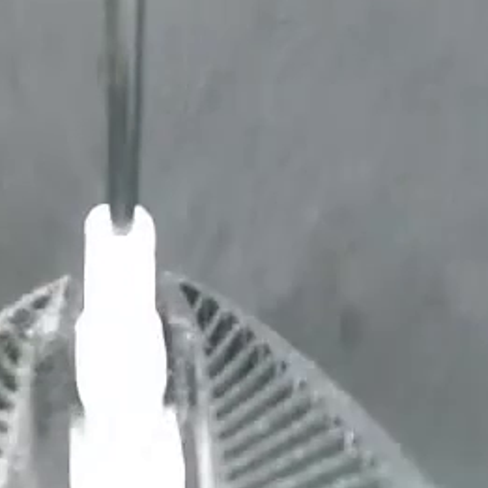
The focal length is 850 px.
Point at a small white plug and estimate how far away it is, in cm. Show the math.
Location: (116, 373)
Edges: (75, 375), (167, 375)
Span in the image = 167 - 75 = 92 px
Real span ≈ 1.3 cm
Depth = focal length * real span / span in the image = 850 * 1.3 / 92 = 12.0 cm
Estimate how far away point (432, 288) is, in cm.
19.8
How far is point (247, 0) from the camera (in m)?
0.203
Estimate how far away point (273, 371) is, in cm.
10.6
